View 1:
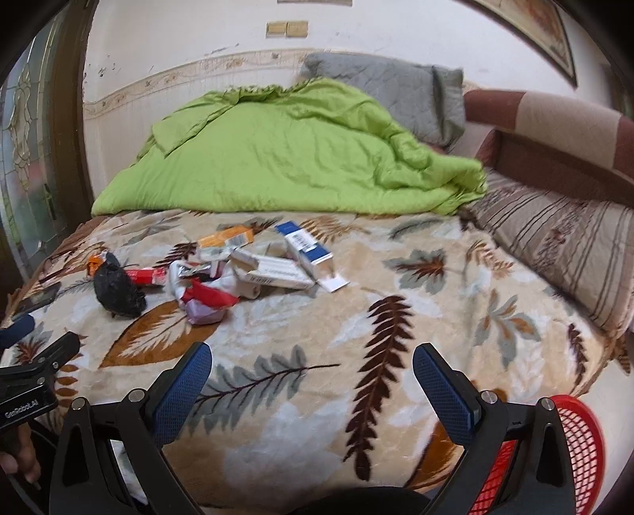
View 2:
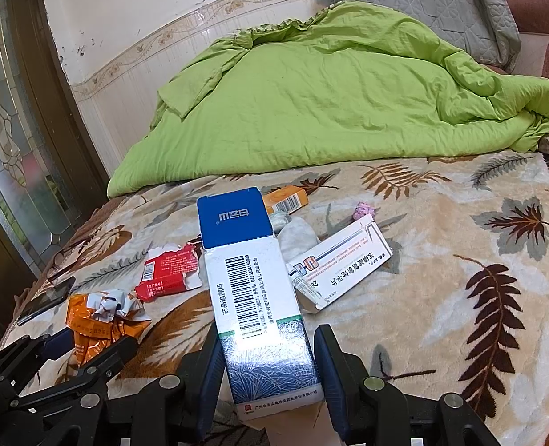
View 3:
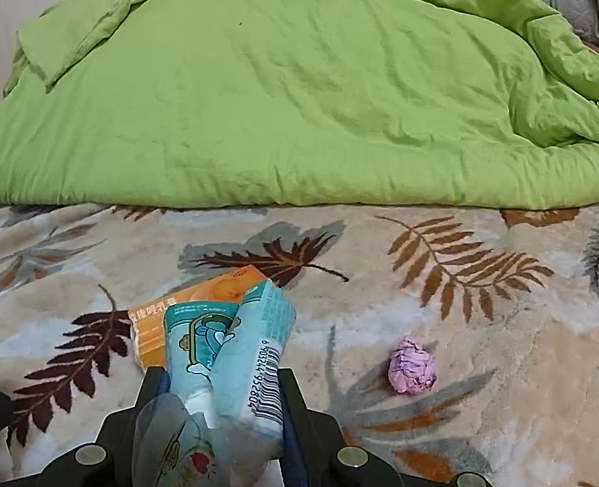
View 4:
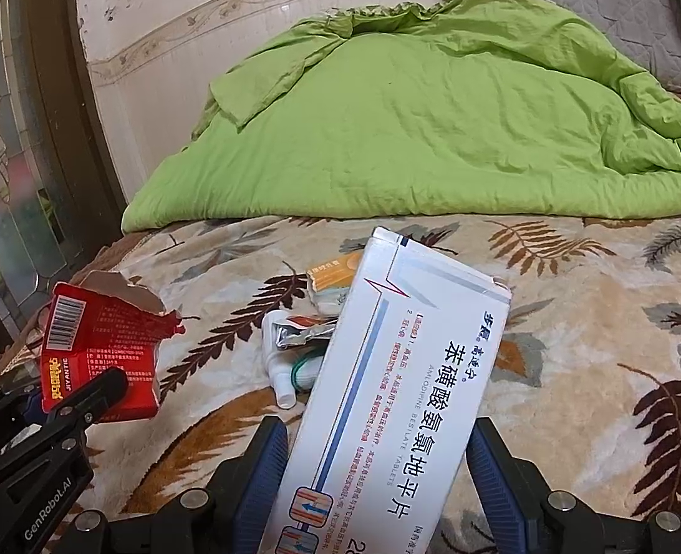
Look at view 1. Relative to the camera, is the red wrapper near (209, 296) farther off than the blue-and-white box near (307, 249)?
No
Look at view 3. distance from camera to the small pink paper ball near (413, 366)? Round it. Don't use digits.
Twenty-two centimetres
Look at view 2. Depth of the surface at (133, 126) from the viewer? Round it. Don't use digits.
One hundred eight centimetres
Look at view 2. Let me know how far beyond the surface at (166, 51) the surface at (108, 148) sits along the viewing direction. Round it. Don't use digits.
Twenty-four centimetres
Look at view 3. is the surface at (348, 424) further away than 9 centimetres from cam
Yes
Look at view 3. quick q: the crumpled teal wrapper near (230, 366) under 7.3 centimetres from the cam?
No
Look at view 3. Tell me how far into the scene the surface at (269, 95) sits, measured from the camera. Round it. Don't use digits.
Forty-seven centimetres
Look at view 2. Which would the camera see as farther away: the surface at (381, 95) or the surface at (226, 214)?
The surface at (381, 95)
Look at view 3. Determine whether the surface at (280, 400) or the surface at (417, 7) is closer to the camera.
The surface at (280, 400)
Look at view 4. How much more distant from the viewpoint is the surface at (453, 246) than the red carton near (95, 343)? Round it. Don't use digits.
Twenty-six centimetres
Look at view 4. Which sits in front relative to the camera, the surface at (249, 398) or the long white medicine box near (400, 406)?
The long white medicine box near (400, 406)
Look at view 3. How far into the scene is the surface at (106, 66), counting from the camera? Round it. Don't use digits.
Forty-six centimetres
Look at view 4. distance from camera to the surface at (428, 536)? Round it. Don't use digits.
Nine centimetres
